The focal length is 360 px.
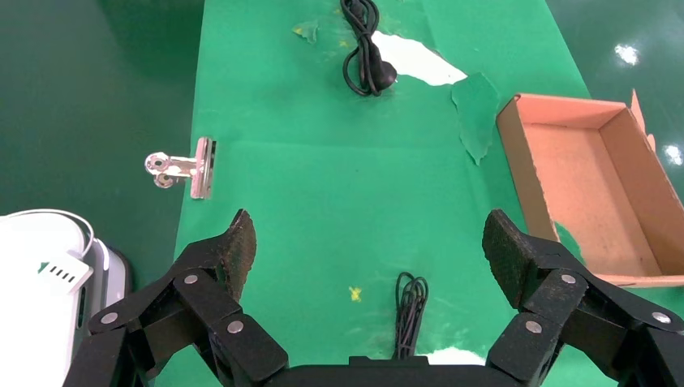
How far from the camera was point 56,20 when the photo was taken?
470 millimetres

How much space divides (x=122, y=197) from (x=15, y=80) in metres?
0.21

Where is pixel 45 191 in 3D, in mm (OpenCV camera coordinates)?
(-312, -2, 372)

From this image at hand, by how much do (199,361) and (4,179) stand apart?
28.5 cm

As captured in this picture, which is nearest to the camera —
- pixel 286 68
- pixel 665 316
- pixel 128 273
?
pixel 665 316

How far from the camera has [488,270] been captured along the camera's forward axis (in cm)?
39.4

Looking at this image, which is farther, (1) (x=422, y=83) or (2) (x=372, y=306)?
(1) (x=422, y=83)

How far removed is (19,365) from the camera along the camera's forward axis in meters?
0.28

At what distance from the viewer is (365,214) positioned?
0.40 meters

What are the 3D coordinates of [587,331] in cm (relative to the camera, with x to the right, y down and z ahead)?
(6.6, 3.7, 9.4)

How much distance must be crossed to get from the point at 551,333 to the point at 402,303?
0.959ft

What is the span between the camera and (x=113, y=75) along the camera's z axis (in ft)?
1.47

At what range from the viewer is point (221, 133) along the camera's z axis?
418 mm

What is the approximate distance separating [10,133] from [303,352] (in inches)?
15.78

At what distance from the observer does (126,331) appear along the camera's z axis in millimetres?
82

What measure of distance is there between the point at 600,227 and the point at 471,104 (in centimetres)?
23.2

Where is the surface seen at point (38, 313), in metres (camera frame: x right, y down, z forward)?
(-0.259, 0.103, 0.300)

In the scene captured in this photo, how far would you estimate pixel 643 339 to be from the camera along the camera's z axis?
0.266ft

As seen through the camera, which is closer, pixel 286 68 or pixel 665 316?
pixel 665 316

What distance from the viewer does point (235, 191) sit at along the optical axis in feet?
1.27

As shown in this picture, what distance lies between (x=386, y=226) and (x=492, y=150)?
0.19 meters

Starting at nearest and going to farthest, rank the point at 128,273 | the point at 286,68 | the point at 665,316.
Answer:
the point at 665,316 < the point at 128,273 < the point at 286,68
